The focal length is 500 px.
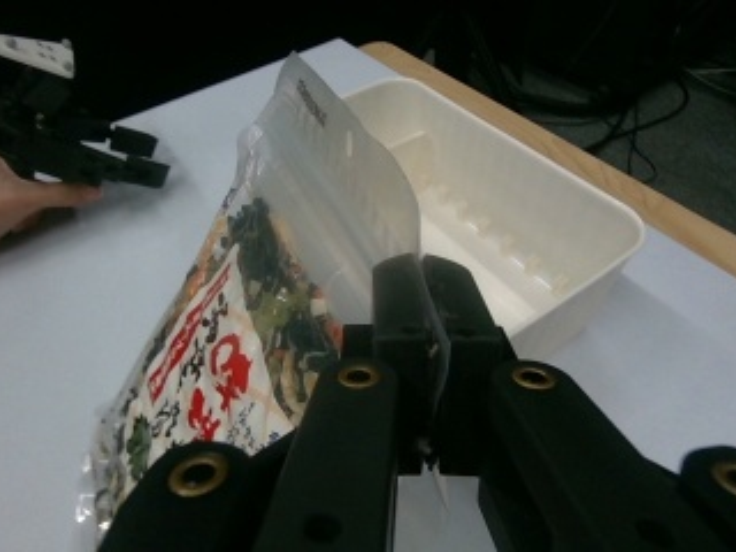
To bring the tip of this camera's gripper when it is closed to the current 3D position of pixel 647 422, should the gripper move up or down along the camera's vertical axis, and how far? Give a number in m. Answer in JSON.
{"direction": "down", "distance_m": 0.080}

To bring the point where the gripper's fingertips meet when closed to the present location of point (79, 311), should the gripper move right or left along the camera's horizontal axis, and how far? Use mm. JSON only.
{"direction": "left", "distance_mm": 232}

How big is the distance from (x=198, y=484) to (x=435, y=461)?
4.1 cm

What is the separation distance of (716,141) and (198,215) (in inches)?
60.28

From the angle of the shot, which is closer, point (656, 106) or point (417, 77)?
point (417, 77)

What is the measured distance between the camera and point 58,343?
1.198 feet

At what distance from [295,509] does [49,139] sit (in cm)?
44.1

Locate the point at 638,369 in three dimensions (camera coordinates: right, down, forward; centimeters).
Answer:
(17.2, 5.9, 31.7)

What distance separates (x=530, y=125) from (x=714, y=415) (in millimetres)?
341

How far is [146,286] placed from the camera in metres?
0.396

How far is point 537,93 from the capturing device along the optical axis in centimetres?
164.2

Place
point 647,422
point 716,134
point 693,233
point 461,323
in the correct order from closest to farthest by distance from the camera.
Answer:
1. point 461,323
2. point 647,422
3. point 693,233
4. point 716,134

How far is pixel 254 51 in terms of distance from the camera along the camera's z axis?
4.295ft

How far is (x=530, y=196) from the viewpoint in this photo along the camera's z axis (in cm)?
33.7

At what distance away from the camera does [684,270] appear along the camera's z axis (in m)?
0.365

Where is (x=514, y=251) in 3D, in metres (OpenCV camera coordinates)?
(0.109, -0.018, 0.374)

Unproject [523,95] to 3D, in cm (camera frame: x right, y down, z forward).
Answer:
(47.8, -55.6, 153.6)

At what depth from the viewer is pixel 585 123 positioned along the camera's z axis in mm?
1520

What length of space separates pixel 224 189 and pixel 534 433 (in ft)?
1.475

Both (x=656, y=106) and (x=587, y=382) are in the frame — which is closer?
(x=587, y=382)

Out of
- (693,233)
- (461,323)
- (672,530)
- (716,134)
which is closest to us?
(672,530)

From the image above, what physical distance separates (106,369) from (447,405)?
0.335 metres

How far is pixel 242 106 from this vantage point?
568 millimetres

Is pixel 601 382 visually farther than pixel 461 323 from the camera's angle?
Yes

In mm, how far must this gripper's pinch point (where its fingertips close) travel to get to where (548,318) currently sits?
171

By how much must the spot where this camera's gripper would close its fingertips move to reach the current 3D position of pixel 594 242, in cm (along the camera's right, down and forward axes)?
(13.1, -2.7, 19.5)

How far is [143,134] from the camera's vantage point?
1.597 feet
